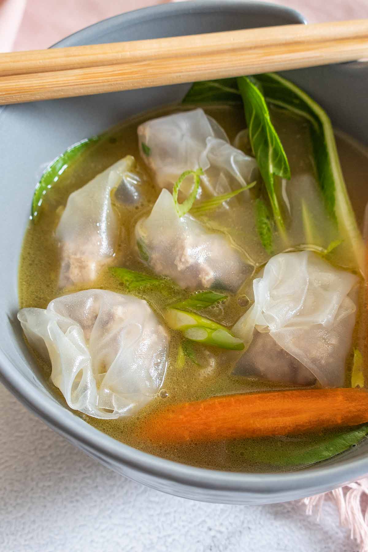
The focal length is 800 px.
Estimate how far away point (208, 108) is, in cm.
28.7
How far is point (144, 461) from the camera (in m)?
0.196
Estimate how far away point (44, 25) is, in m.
0.306
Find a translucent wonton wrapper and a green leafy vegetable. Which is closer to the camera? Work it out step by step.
Translucent wonton wrapper: pixel (100, 350), depth: about 23.9 cm
Green leafy vegetable: pixel (321, 155), depth: about 27.3 cm
Depths: 23.9 < 27.3
Closer: translucent wonton wrapper
